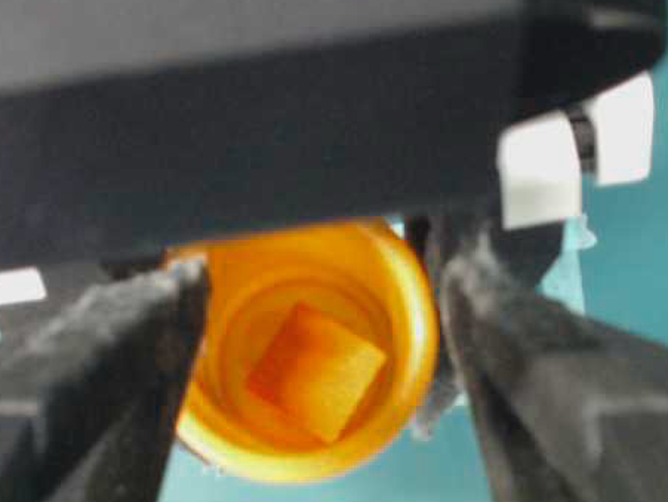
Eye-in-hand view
From the camera's point of view, is the spot at pixel x=270, y=89 more than 40 mm away? Answer yes or no. -> yes
Is the spot at pixel x=310, y=403 nearer to the point the photo was taken from than the spot at pixel x=325, y=123? Answer yes or no. -> no
What's the range from the camera to the spot at pixel x=117, y=49, in mm? -> 72 mm
